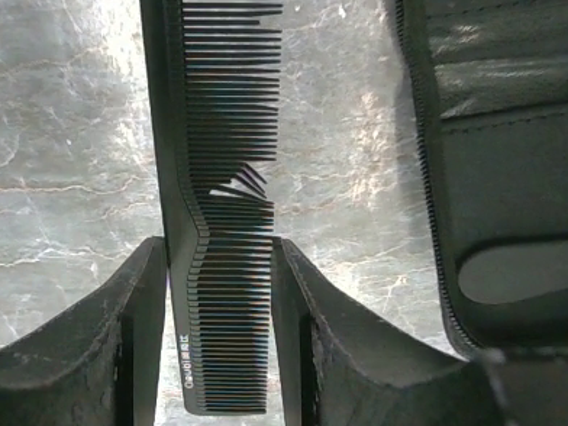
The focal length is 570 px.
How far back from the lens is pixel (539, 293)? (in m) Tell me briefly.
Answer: In camera coordinates, pixel (539, 293) has a depth of 0.206 m.
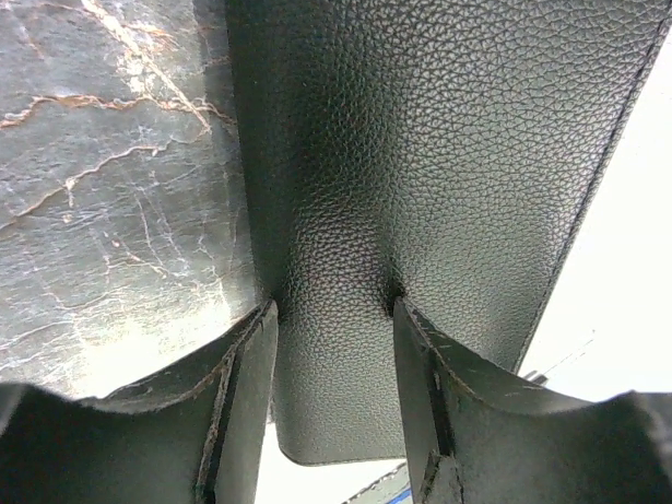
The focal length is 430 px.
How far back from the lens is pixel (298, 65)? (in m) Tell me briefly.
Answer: In camera coordinates, pixel (298, 65) has a depth of 0.106 m.
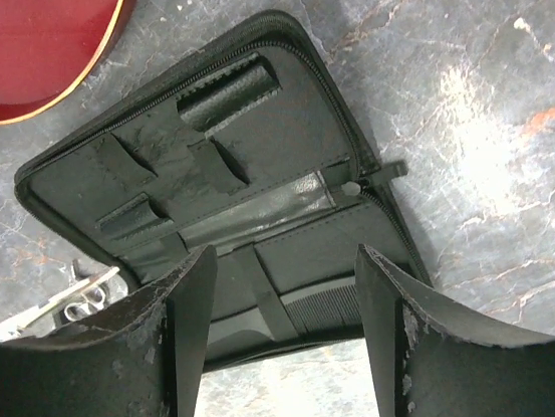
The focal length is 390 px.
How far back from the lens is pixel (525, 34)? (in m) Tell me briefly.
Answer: In camera coordinates, pixel (525, 34) has a depth of 0.187 m.
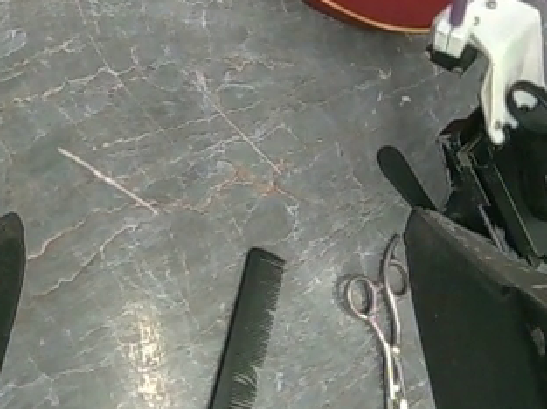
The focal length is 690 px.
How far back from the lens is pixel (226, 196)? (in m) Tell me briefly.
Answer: In camera coordinates, pixel (226, 196) has a depth of 0.430 m.
